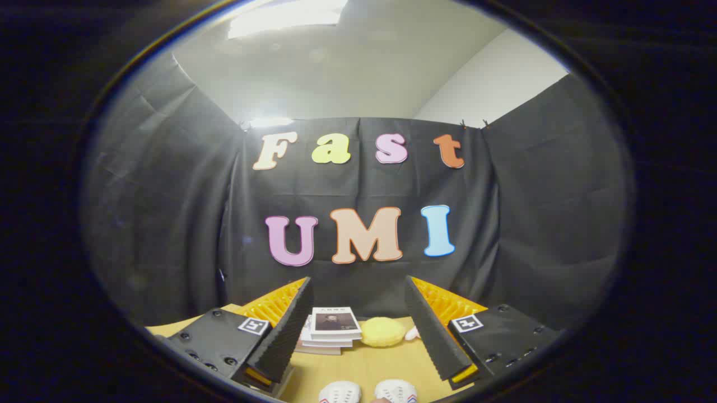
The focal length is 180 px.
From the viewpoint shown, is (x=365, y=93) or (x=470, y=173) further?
(x=365, y=93)

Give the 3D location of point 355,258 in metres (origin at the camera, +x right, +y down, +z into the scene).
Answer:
(-0.036, 0.305, 0.943)

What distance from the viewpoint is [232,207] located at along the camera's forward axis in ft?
3.16

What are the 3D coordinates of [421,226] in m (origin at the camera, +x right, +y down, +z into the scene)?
(0.321, 0.110, 0.956)

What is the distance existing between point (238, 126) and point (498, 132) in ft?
6.05

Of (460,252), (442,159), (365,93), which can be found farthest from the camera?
(365,93)

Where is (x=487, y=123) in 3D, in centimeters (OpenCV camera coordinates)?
(87.5, -68.2, 93.2)

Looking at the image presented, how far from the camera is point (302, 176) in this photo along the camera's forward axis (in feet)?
3.47

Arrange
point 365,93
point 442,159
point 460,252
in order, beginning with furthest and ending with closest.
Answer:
point 365,93 > point 442,159 > point 460,252

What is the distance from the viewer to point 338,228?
3.215ft

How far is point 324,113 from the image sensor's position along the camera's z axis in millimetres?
1917

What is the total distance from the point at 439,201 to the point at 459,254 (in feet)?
1.18

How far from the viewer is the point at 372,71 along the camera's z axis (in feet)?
4.37

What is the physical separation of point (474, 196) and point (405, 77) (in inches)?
61.50

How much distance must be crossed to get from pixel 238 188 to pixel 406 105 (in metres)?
2.03

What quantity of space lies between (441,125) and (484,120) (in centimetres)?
36.2

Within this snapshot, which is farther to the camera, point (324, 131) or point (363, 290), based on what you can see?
point (324, 131)

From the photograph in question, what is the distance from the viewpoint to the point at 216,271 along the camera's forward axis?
786mm

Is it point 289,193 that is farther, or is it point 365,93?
point 365,93

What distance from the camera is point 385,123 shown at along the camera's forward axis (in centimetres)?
111.0

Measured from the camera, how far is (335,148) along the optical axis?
1.08 m

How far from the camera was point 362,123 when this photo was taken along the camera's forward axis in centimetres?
112.0

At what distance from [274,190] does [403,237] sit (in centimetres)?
82.1
